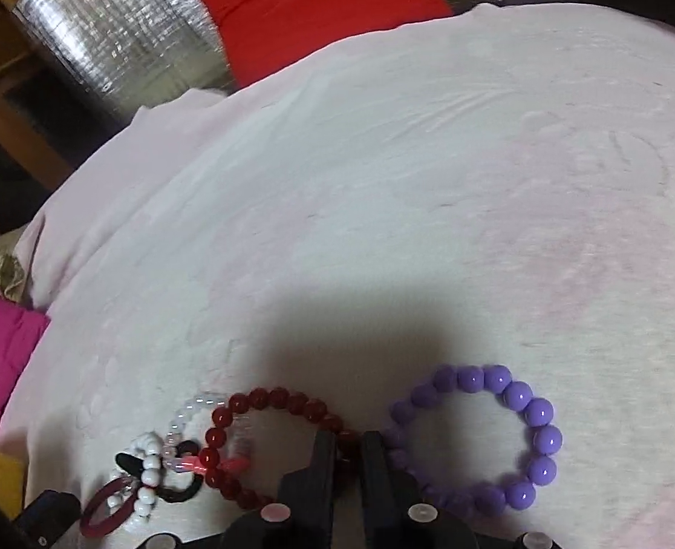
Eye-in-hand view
Tell me the distance between the surface at (181, 519) and the pale pink cloth near (519, 190).
Options: 15.0 in | 9.1 in
9.1 in
Tell me the distance between the surface at (585, 413) and the surface at (575, 108).
Options: 7.8 in | 12.9 in
7.8 in
Tell me the distance between the surface at (135, 315) and the surface at (239, 523).
Options: 4.2 in | 2.8 in | 9.5 in | 6.3 in
9.5 in
Tell me the distance between the surface at (657, 276) and the surface at (609, 311).
Options: 0.8 in | 1.2 in
1.2 in
From where this photo was taken, how far away is the surface at (657, 276)?
Options: 7.1 in | 2.6 in | 4.3 in | 11.7 in
4.3 in
What depth would a depth sensor at the camera report for the pale pink cloth near (519, 190)?
Options: 3.4 in | 1.8 in | 0.9 in | 6.5 in
6.5 in
The surface at (585, 413) — depth?
Options: 3.8 in | 1.6 in | 2.5 in
3.8 in
Let me know the depth of the surface at (575, 108).
Options: 3.6 in | 7.5 in
7.5 in
